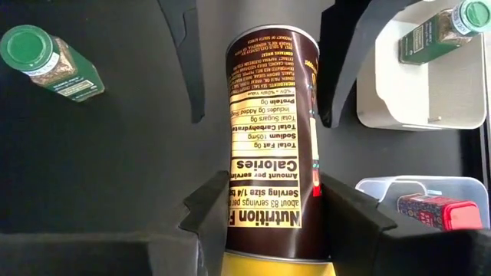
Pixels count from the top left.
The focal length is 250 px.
planar fingertip move to the green-lidded jar located at [36, 53]:
Left 21.3 cm / up 5.0 cm.
the yellow lid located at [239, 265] from gripper fingertips:
3.8 cm.
the brown cylindrical yellow-printed spice jar located at [277, 218] fingertip range:
2.5 cm.
